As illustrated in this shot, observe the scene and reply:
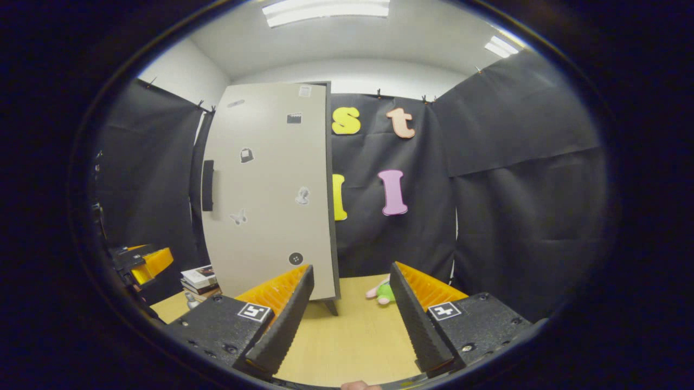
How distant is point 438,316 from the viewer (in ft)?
0.20

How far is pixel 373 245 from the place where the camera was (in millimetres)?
1032

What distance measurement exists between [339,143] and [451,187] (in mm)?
810

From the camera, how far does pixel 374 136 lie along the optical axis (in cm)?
106.8

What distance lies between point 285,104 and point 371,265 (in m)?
1.07

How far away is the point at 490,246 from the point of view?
703 mm

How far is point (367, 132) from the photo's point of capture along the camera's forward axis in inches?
42.77

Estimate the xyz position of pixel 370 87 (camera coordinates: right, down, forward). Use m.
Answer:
(0.177, -1.017, 1.127)

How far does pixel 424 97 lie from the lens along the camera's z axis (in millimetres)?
1093

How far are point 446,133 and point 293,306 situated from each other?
1.30 metres

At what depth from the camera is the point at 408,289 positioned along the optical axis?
10.1 cm

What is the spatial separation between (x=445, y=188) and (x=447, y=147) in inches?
12.93

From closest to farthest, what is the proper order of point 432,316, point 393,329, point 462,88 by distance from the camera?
point 432,316 < point 393,329 < point 462,88

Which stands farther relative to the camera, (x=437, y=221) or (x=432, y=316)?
(x=437, y=221)

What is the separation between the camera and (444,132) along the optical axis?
1010 millimetres

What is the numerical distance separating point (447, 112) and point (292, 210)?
1218 millimetres

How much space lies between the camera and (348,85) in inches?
44.29

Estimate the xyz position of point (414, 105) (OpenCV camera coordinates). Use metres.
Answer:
(0.508, -0.809, 1.089)

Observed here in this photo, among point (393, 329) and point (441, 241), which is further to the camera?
point (441, 241)

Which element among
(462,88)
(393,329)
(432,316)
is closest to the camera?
(432,316)

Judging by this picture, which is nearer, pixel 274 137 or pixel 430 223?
pixel 274 137

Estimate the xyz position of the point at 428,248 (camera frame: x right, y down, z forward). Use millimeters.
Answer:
(531, 371, 1020)

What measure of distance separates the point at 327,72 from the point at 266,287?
1.72m
